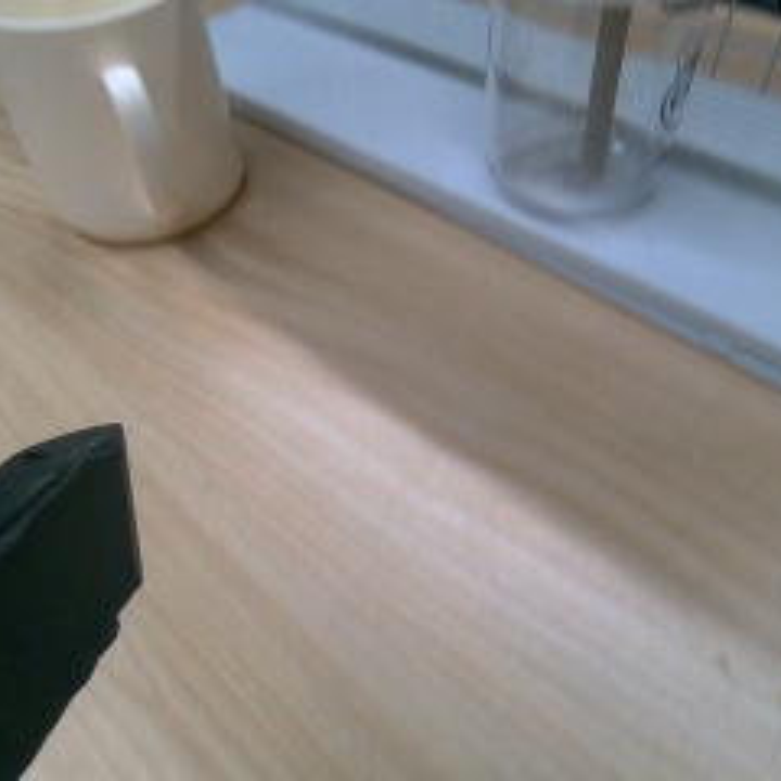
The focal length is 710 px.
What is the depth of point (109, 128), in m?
0.253
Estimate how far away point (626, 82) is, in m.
0.232
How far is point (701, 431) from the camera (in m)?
0.228
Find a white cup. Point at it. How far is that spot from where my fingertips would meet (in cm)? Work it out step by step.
Where the fingertips would meet: pixel (474, 431), depth ≈ 11.2 cm
White cup: pixel (105, 69), depth ≈ 23.8 cm
Ahead = object depth - fingertip depth = 23.8 - 11.2 = 12.6 cm
Right of the fingertips ≈ -11.5 cm
Down from the fingertips ≈ -11.5 cm
Straight-line distance = √(ahead² + right² + down²) = √(12.6² + (-11.5)² + (-11.5)²) = 20.6 cm
